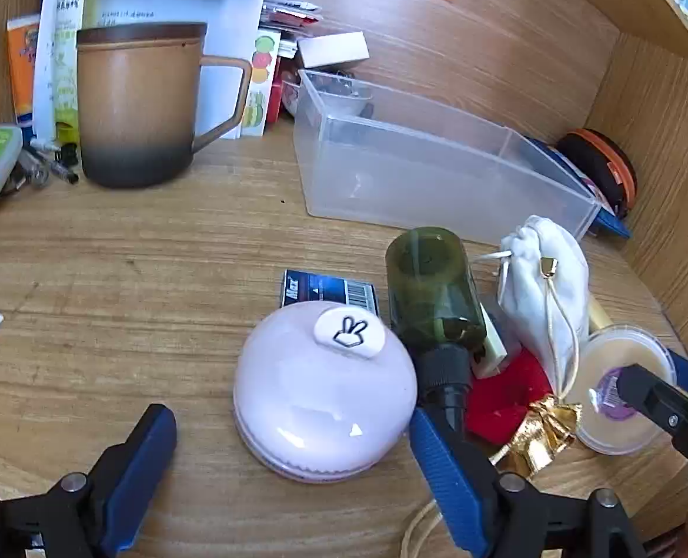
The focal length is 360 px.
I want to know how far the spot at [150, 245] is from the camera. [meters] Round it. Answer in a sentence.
The spot at [150, 245] sits 0.17 m from the camera.
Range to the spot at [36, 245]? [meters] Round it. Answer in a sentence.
The range from the camera to the spot at [36, 245] is 0.14 m.
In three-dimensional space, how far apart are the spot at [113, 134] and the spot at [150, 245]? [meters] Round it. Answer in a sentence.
Taking depth into account, the spot at [113, 134] and the spot at [150, 245] are 0.08 m apart.
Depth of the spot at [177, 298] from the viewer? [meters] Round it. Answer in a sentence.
In camera coordinates, the spot at [177, 298] has a depth of 0.15 m.
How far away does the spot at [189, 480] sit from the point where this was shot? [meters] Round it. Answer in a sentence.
Seen from the camera, the spot at [189, 480] lies at a depth of 0.09 m.
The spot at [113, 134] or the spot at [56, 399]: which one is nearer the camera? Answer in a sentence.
Checking the spot at [113, 134] against the spot at [56, 399], the one with less depth is the spot at [56, 399].
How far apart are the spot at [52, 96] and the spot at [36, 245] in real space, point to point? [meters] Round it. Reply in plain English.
Straight-line distance, the spot at [52, 96] to the spot at [36, 245]: 0.15 m.
